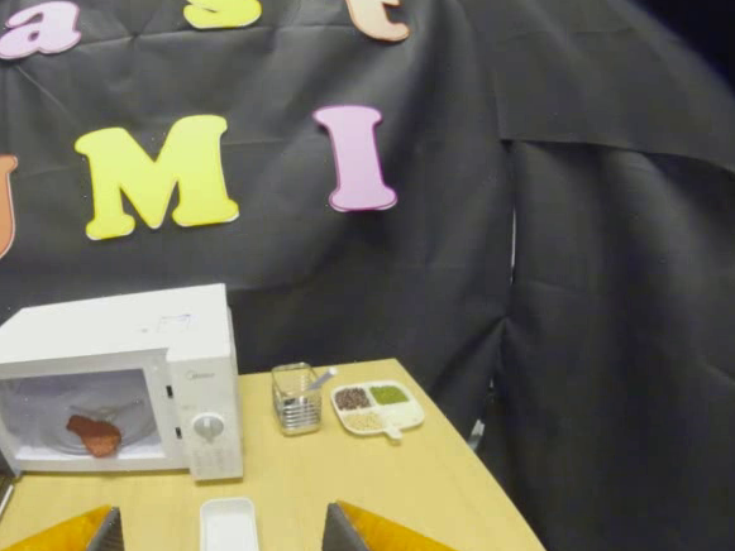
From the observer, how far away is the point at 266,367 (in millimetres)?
967

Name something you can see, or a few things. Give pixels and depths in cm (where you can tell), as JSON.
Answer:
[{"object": "white tray", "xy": [230, 545], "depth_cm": 37.2}, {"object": "microwave", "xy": [114, 389]}]

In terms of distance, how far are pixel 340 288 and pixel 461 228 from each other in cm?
38.6

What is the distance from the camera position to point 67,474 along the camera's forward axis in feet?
1.434

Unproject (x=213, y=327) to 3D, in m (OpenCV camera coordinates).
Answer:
(-0.210, 0.080, 0.518)

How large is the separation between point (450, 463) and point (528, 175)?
83.9 centimetres

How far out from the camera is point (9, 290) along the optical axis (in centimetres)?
68.1

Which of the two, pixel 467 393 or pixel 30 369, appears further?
pixel 467 393

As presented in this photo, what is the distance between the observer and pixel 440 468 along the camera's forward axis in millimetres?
582

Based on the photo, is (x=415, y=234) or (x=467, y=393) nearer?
(x=415, y=234)

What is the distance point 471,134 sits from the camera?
1043mm

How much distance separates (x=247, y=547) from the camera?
1.222ft

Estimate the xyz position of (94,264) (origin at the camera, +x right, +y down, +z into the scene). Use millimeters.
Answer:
(-619, -53, 783)

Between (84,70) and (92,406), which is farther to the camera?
(84,70)

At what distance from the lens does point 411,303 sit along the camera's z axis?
42.24 inches

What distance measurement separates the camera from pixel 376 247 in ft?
3.323

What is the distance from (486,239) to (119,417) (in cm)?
102.6

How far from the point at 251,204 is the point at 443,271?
0.528 meters
